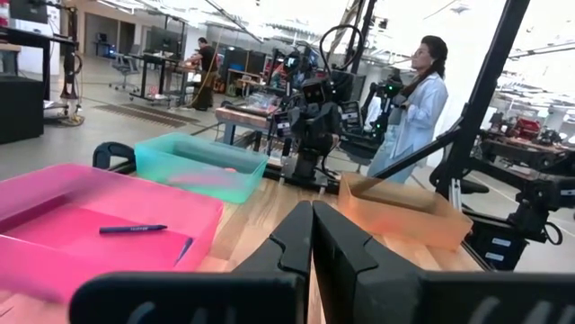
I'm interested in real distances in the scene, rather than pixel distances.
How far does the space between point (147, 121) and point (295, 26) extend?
8.750ft

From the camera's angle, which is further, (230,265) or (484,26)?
(484,26)

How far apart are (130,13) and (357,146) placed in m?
4.25

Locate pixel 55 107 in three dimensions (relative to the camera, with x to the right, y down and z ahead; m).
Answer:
(-2.964, -0.723, 3.643)

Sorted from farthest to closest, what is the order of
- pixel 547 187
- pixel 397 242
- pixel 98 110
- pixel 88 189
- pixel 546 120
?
pixel 98 110 → pixel 546 120 → pixel 547 187 → pixel 397 242 → pixel 88 189

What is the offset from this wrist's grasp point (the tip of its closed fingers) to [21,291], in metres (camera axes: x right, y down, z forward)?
(-0.279, 0.107, 0.180)

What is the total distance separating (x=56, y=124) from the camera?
11.609 feet

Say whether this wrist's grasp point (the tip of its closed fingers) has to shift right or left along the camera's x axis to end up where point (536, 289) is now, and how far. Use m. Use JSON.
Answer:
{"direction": "right", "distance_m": 0.021}

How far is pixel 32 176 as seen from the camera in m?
0.39

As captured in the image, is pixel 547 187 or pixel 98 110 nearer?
pixel 547 187

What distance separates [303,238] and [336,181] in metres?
0.73

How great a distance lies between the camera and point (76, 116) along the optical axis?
376.3cm

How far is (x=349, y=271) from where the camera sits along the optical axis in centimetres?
6.5

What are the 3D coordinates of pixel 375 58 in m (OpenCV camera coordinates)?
(1.314, -1.619, 4.447)

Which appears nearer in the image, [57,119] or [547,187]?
[547,187]

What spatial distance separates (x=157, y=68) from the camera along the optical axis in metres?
4.92

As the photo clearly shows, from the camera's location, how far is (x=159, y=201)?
17.60 inches

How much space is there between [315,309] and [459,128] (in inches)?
22.71

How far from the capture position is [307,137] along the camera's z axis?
0.62m

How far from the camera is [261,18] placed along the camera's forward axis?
4381 mm

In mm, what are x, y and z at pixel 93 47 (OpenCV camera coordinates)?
(-3261, -1957, 4803)

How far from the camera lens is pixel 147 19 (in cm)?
460.3

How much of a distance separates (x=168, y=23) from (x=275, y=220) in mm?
5033

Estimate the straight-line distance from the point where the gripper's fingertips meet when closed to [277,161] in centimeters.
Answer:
78.3

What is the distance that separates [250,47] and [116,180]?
4.53m

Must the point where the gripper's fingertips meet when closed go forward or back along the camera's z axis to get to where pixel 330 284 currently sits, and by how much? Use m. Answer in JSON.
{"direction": "back", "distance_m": 0.029}

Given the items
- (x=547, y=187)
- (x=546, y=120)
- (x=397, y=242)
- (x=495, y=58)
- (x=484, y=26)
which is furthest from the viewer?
(x=484, y=26)
